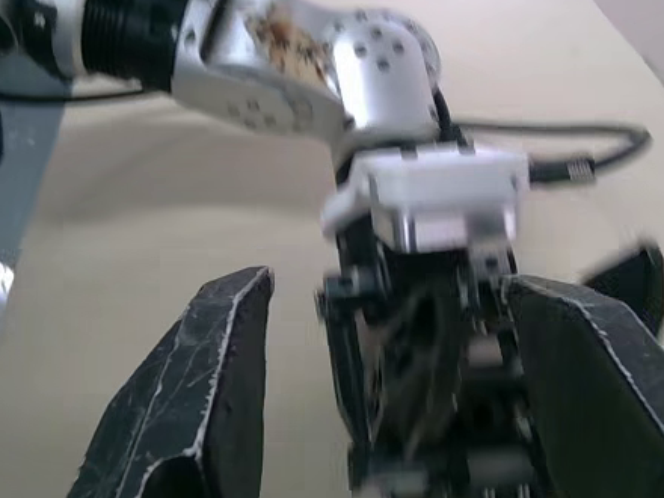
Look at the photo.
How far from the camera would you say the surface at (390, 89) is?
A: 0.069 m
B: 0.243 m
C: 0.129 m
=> B
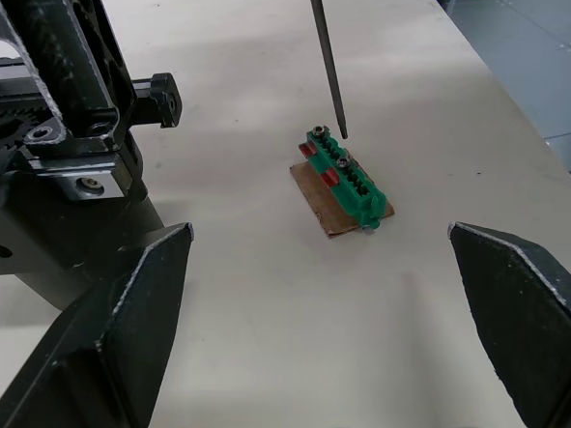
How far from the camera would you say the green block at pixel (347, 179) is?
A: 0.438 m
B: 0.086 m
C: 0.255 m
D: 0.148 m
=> D
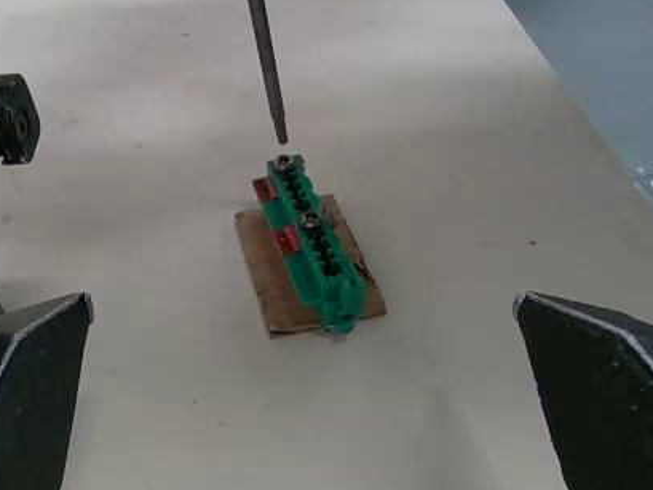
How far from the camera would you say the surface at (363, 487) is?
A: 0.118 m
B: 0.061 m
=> A
